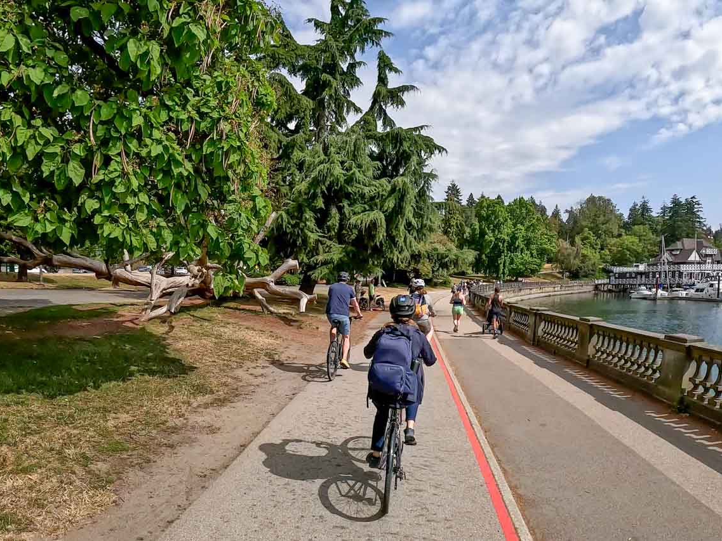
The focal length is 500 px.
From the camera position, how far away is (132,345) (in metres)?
10.4

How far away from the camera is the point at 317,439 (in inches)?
225

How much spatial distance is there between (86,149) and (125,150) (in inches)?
16.7

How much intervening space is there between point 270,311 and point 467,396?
1123cm

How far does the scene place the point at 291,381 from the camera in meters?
9.41

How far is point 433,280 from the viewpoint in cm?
7358

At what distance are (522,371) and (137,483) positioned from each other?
8473 millimetres

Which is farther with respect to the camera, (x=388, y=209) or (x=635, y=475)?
(x=388, y=209)

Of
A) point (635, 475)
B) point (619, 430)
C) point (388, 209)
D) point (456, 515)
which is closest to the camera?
point (456, 515)

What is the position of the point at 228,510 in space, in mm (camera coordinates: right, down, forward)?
(-1046, 1895, 3968)

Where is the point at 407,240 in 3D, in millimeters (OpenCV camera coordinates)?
(2137, -1384, 22565)

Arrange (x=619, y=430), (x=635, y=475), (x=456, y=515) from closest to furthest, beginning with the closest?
(x=456, y=515), (x=635, y=475), (x=619, y=430)

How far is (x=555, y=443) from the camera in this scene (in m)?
5.95

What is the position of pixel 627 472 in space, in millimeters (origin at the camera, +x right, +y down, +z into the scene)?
(2681, 2040, 4965)

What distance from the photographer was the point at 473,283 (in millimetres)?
59414

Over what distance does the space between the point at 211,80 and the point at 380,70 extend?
2224 cm

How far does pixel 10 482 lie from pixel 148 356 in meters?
5.79

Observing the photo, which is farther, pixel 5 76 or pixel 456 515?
pixel 5 76

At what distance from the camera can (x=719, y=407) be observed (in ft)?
20.9

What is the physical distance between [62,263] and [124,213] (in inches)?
393

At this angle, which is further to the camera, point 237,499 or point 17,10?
point 17,10

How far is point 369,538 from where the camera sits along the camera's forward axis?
3.59m

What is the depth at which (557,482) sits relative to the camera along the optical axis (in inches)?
186
